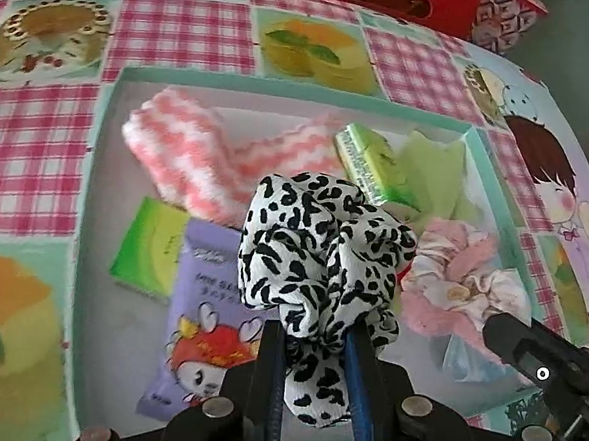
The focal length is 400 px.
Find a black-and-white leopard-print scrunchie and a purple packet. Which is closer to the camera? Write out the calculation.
Black-and-white leopard-print scrunchie: at (320, 254), depth ≈ 12.0 cm
Purple packet: at (213, 333), depth ≈ 17.0 cm
Comparison: 12.0 < 17.0
Closer: black-and-white leopard-print scrunchie
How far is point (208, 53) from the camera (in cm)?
29.4
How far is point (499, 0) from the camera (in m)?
0.56
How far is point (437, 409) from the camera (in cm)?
7.7
